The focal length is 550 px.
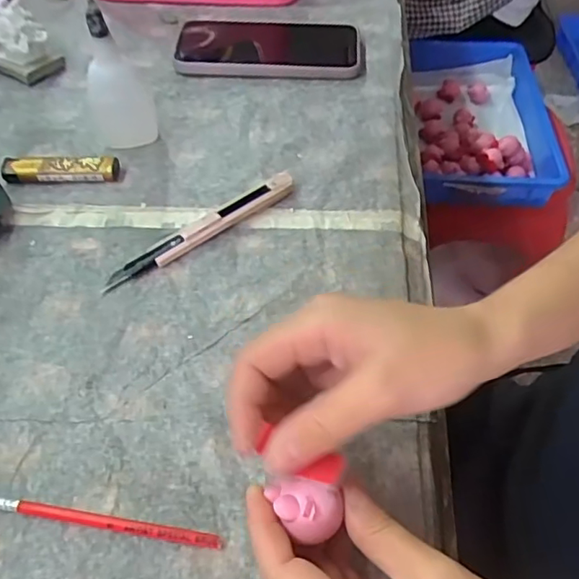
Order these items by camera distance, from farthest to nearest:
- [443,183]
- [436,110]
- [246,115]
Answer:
[436,110]
[443,183]
[246,115]

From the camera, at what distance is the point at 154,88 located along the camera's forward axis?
1.609 ft

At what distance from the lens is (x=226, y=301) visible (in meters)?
0.347

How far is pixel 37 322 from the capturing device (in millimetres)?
342

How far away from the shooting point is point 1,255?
0.376m

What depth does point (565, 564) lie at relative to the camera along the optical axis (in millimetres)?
362

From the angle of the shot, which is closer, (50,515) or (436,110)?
(50,515)

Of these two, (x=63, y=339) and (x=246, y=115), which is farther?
(x=246, y=115)

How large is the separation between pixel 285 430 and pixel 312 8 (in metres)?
0.484

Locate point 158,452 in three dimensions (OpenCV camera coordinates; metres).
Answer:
(-0.068, 0.085, 0.284)

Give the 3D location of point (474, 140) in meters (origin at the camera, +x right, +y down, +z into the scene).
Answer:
(0.277, -0.220, 0.842)

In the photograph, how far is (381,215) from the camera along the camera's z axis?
0.391 m

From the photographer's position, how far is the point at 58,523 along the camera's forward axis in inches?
10.31

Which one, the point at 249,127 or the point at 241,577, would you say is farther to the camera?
the point at 249,127

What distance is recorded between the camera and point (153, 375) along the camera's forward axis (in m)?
0.315

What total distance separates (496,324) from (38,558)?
23.4 centimetres

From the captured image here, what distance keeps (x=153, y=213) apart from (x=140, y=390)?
143 mm

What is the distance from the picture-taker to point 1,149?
45.8 cm

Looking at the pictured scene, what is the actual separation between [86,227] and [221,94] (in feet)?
0.577

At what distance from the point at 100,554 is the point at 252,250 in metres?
0.203

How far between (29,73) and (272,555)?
46.7 cm

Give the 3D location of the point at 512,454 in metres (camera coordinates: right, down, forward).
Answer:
(0.166, 0.123, 0.393)

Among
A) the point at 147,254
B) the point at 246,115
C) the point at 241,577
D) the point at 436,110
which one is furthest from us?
the point at 436,110
